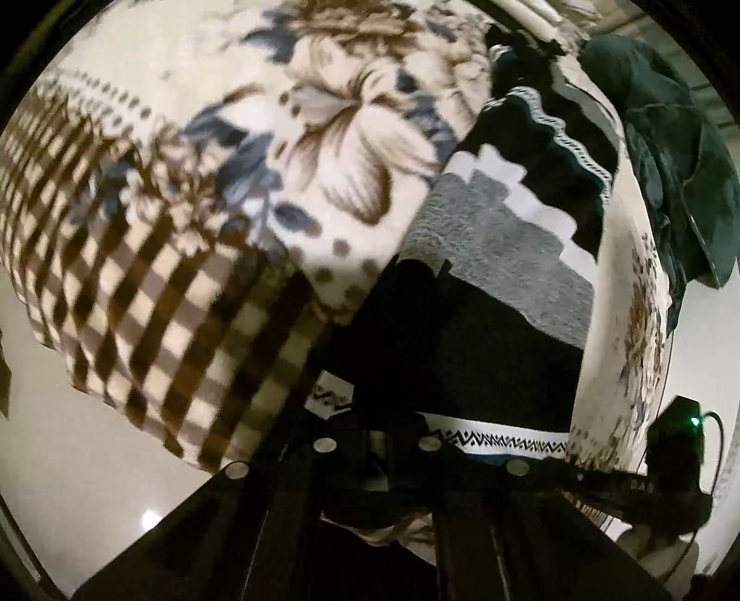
the depth at the surface at 173,282?
Answer:
5.0 inches
What is the true 3D distance from the surface at 398,89 to the point at 462,350?
Answer:
7.9 inches
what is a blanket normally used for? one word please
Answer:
warmth
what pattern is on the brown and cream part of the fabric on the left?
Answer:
a checked pattern
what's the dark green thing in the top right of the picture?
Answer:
a crumpled dark green garment or cloth
How far off is the point at 323,116 from the surface at 132,342?
Answer:
7.2 inches
